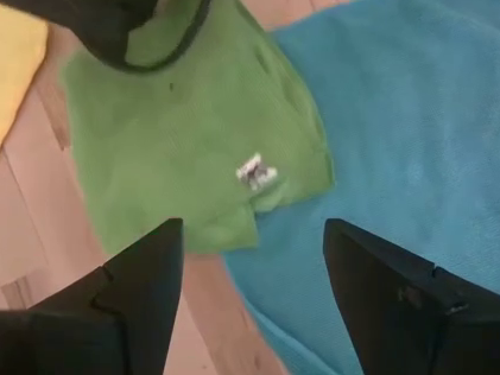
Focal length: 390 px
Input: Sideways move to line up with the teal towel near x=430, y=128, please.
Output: 15.2 centimeters right
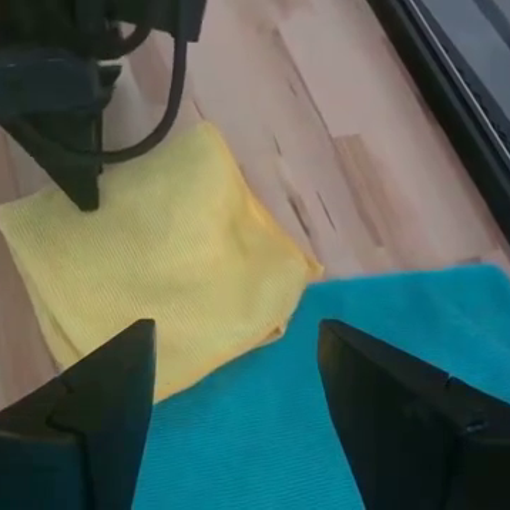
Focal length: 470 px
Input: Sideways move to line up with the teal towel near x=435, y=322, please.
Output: 14.6 centimeters right
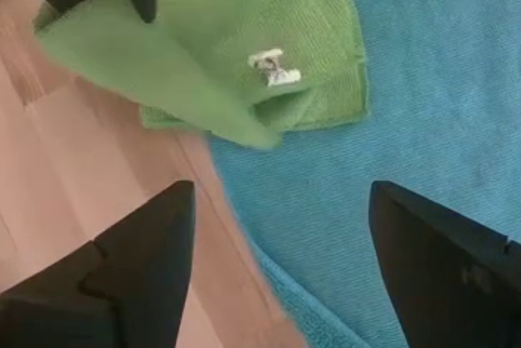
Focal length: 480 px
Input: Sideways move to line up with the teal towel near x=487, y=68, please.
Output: 14.3 centimeters right
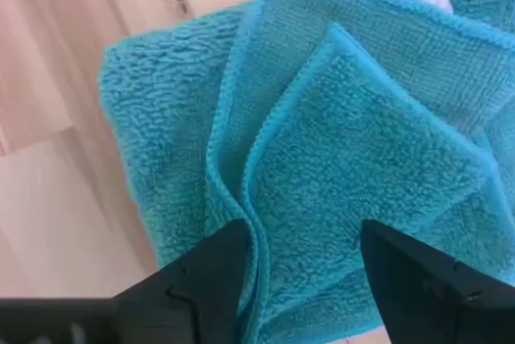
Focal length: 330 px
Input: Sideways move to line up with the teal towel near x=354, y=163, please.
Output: 1.8 centimeters right
